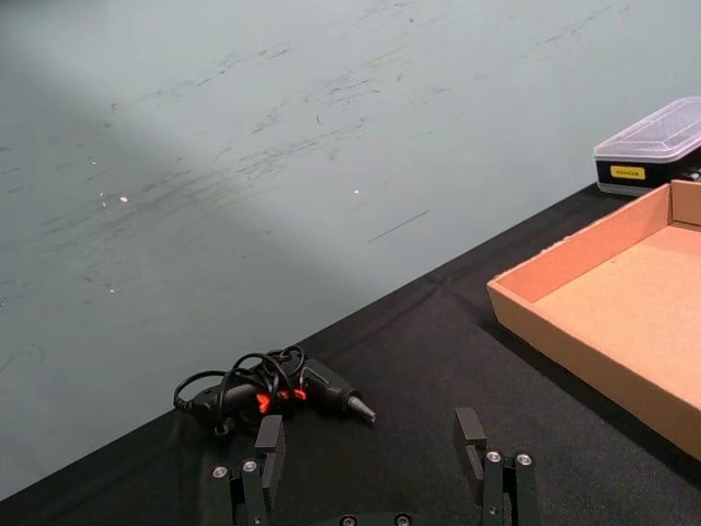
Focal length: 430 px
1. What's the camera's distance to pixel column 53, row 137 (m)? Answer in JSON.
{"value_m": 0.552}
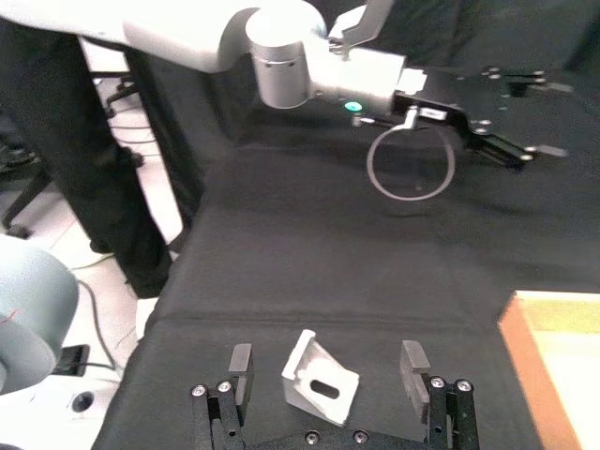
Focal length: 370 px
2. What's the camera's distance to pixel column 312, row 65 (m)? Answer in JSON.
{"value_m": 0.342}
